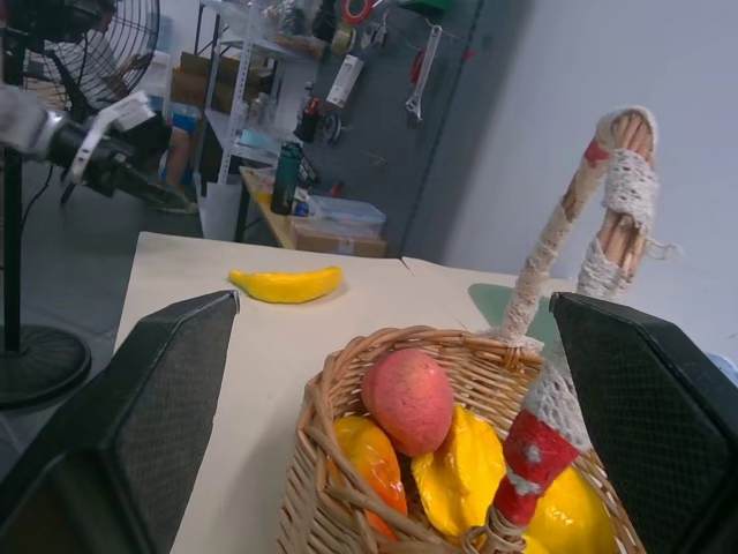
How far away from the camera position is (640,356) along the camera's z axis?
7.0 cm

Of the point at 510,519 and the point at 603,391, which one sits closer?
the point at 603,391

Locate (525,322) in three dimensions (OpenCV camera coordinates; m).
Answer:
(0.108, 0.032, 0.308)

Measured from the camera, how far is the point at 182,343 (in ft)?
0.238

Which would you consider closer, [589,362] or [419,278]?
[589,362]

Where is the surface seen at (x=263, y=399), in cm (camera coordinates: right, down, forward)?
(-8.2, 10.1, 36.8)

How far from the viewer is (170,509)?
0.066 metres

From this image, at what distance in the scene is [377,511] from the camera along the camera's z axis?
0.161 m

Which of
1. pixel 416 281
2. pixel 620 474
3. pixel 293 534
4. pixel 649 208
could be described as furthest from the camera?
pixel 416 281

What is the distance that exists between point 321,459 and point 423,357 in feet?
0.387

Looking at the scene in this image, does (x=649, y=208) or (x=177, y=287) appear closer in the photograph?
(x=649, y=208)

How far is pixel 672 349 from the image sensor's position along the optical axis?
0.222ft

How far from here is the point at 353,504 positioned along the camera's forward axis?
0.167 meters

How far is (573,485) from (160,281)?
412 mm

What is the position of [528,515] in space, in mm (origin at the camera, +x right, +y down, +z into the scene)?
(51, 75, 140)

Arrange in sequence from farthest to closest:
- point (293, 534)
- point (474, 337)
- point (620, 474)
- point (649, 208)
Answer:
point (474, 337) > point (293, 534) > point (649, 208) > point (620, 474)

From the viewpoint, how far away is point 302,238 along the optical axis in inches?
47.55

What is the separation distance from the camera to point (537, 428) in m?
0.132

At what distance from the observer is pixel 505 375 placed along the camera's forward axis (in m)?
0.321

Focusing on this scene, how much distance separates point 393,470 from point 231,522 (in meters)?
0.103

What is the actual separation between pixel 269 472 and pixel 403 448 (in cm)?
9.6

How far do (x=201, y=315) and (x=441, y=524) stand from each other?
9.09 inches

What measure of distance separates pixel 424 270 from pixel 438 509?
1.691 feet
